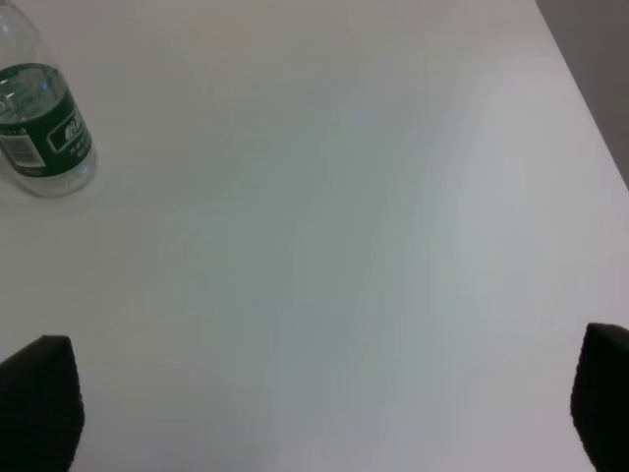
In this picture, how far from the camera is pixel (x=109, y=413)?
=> 0.34 m.
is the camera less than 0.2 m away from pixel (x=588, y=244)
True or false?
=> False.
